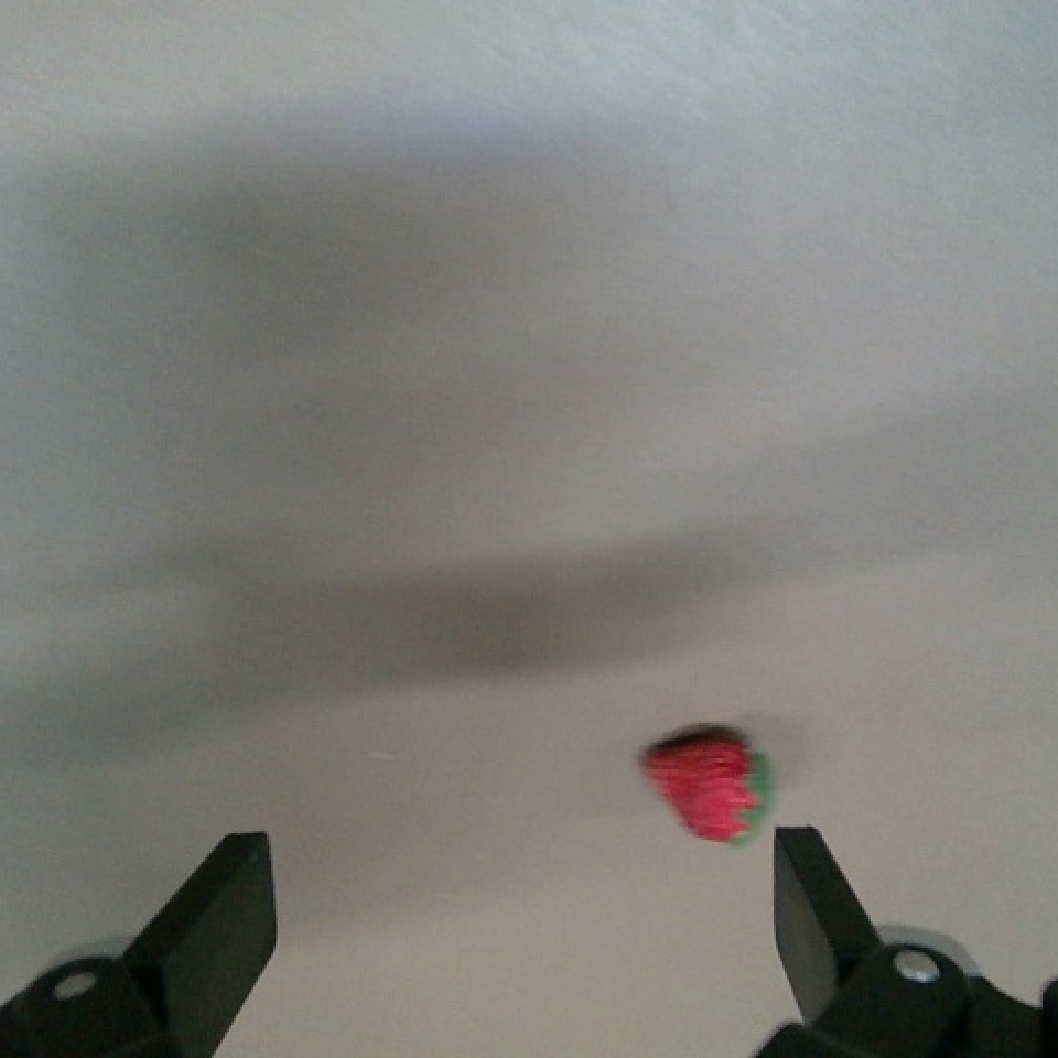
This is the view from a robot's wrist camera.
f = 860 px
Hey, how wide's the small red strawberry? Round it. Write numbers in words.
one inch
